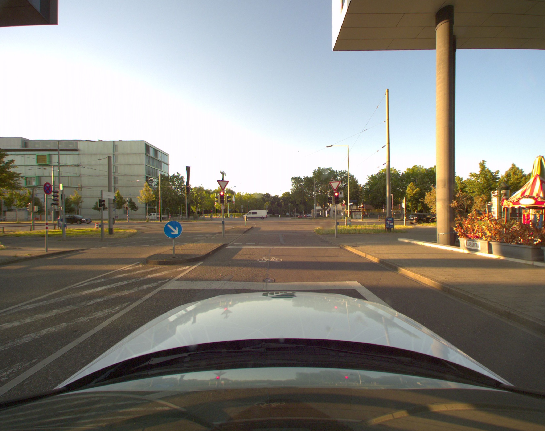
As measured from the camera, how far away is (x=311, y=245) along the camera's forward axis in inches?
419

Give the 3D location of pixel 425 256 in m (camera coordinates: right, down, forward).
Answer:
(5.01, 1.39, 6.83)

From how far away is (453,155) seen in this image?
10.7 meters

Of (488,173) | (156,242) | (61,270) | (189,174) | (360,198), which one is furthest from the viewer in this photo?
(189,174)

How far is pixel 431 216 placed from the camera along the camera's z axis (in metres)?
10.6

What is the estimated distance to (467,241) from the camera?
24.2ft

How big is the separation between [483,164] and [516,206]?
2171 centimetres

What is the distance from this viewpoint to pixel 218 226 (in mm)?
26378

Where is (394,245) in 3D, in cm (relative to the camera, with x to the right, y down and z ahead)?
(542, 141, 930)

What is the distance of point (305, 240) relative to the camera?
1298cm

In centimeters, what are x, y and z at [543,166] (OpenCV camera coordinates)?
(1224, -216, 934)

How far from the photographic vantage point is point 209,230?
2003 centimetres

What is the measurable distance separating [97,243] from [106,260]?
7889 millimetres

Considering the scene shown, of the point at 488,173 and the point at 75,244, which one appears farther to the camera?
the point at 488,173

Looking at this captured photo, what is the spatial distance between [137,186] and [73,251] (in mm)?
69868

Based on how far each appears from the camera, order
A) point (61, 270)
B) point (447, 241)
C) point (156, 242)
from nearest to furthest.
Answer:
point (61, 270) → point (447, 241) → point (156, 242)

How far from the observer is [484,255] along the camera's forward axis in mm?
6712

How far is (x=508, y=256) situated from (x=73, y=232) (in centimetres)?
2902

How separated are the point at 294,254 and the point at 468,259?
551 centimetres

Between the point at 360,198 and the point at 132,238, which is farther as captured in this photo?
the point at 360,198

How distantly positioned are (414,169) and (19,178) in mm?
85664

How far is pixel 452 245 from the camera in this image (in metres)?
9.19
